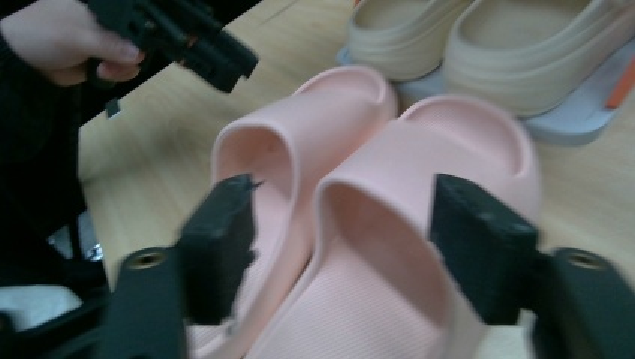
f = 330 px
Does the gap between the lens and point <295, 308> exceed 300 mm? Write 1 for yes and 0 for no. 0
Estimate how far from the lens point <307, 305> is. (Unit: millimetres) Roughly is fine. 196 mm from the camera.
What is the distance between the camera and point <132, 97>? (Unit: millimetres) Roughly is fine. Maybe 472 mm.
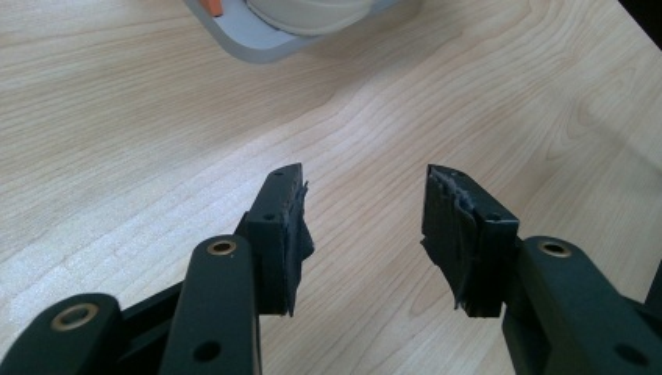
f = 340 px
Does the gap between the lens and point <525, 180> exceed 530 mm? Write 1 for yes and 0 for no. 0
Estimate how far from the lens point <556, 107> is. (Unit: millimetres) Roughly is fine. 308 mm from the camera.
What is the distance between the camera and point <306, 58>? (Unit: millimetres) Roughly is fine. Maybe 219 mm.
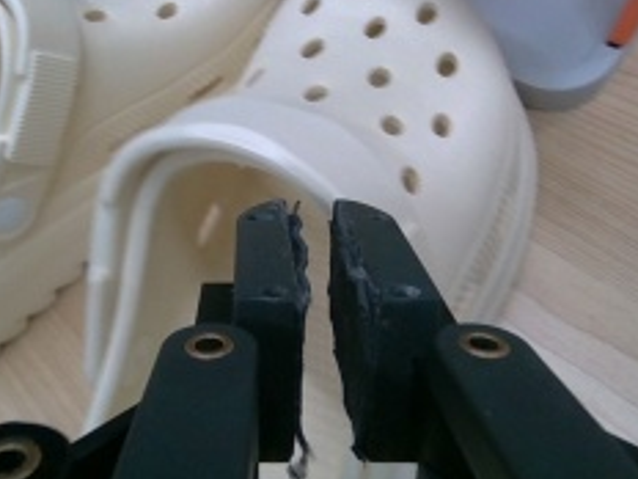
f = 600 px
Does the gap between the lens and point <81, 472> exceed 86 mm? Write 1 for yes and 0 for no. 0
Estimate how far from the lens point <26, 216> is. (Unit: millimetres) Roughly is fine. 203 mm from the camera.
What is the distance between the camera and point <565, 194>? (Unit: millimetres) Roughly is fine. Maybe 227 mm.
